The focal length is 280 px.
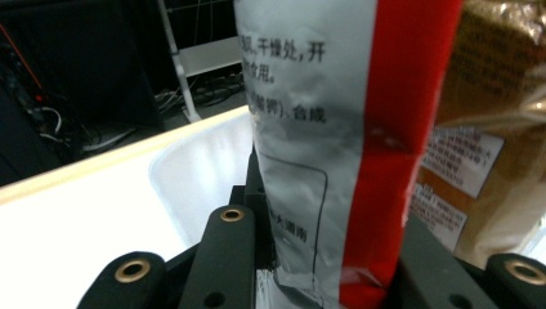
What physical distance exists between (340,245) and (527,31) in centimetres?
6.2

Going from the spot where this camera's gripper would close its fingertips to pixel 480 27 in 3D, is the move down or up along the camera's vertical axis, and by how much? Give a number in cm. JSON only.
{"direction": "up", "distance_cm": 3.9}

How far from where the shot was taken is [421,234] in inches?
2.72

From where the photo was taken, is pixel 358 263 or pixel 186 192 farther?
pixel 186 192

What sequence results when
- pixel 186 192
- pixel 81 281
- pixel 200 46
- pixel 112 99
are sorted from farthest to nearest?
pixel 200 46
pixel 112 99
pixel 81 281
pixel 186 192

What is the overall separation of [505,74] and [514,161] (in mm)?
27

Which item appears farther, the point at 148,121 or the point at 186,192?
the point at 148,121

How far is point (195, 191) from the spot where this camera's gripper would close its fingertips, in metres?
0.08

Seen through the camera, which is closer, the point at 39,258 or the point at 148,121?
the point at 39,258

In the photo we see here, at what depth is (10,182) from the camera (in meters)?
0.96

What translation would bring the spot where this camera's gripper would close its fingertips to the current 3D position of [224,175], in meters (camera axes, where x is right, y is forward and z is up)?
(-0.041, 0.067, -0.006)

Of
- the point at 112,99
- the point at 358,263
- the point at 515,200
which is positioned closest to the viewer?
the point at 358,263

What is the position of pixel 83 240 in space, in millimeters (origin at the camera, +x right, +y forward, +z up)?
(-148, 216, -66)

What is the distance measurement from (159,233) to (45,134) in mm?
1239

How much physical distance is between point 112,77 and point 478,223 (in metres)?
1.41

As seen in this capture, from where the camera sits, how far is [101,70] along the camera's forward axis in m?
1.21

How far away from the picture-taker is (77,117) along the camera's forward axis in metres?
1.38

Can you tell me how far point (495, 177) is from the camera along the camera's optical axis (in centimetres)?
8.5

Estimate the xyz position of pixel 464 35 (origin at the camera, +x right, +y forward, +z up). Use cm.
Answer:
(5.0, 7.3, 3.2)

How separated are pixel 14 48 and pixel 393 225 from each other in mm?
1699

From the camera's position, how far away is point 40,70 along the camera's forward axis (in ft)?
4.25

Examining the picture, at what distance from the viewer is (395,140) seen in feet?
0.15

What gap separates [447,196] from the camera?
0.10 meters

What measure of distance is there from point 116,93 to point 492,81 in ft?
4.75

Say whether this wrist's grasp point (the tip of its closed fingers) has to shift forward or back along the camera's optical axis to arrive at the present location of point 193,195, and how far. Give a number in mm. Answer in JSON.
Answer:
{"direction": "forward", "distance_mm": 52}

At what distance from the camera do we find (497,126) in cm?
7.7

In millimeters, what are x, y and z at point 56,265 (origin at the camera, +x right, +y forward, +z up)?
(-157, 200, -80)
